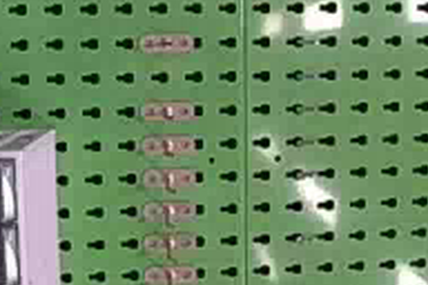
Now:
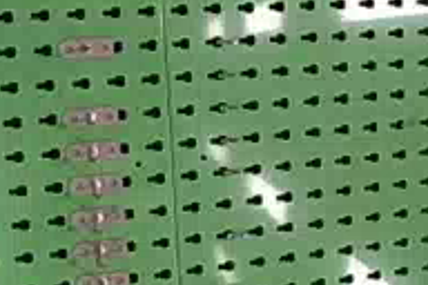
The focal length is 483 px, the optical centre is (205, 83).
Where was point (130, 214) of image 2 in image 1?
[200, 210]
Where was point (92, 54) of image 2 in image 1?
[171, 49]
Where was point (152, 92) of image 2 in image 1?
[229, 89]
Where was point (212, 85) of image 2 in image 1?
[290, 85]
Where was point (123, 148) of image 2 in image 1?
[197, 143]
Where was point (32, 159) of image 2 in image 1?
[109, 149]
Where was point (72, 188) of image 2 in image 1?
[145, 180]
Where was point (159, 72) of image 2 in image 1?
[236, 70]
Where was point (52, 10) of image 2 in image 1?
[135, 3]
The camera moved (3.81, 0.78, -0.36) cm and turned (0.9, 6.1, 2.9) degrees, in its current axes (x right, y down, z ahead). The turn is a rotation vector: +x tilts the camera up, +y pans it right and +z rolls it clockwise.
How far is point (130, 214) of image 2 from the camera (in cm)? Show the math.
Same point in image 1: (200, 210)
Lens distortion: small
Corrected for the turn = (200, 210) rotated by (-0.9, -6.1, -2.9) degrees = (155, 220)
Disparity in x = 155 − 130 = 25 px
Pixels from centre = 155 − 205 = -50 px
Depth = (focal length × move right − pixels from centre × move ahead) / disparity = (483 × 3.81 − (-50) × (-0.36)) / 25 = (1840.23 − 18) / 25 = 1822.23 / 25 = 72.9 cm
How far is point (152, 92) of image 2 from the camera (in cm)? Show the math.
Same point in image 1: (229, 89)
Lens distortion: small
Corrected for the turn = (229, 89) rotated by (-0.9, -6.1, -2.9) degrees = (178, 97)
Disparity in x = 178 − 152 = 26 px
Pixels from centre = 178 − 205 = -27 px
Depth = (focal length × move right − pixels from centre × move ahead) / disparity = (483 × 3.81 − (-27) × (-0.36)) / 26 = (1840.23 − 9.72) / 26 = 1830.51 / 26 = 70.4 cm
